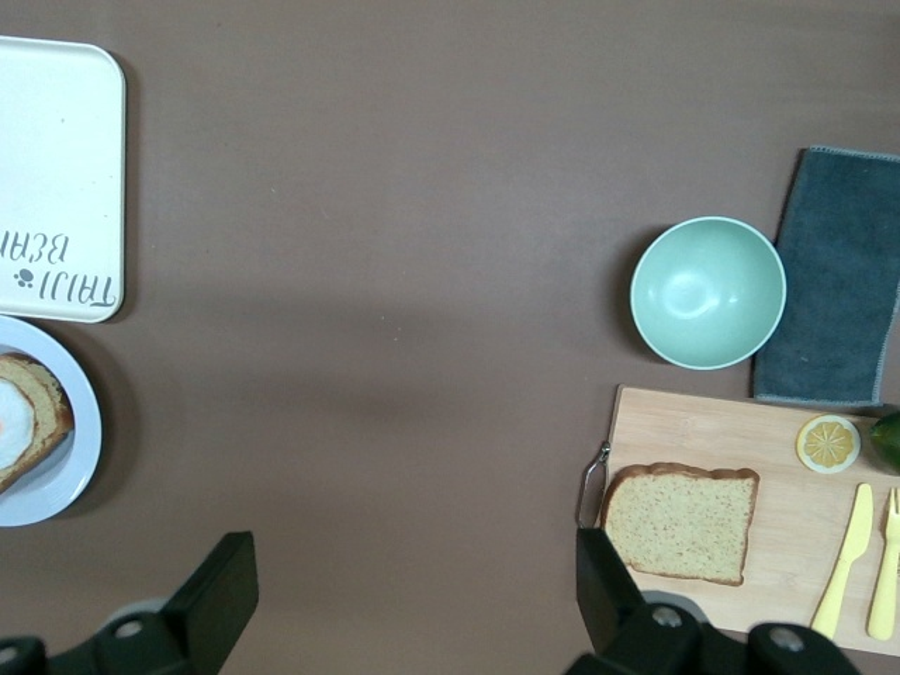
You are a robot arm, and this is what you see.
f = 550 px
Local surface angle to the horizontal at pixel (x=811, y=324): 1 deg
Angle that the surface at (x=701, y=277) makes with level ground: 11 deg
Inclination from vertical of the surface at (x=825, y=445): 88 deg
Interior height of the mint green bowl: 3.9 cm
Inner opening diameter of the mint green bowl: 12.3 cm
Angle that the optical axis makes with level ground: 82 deg
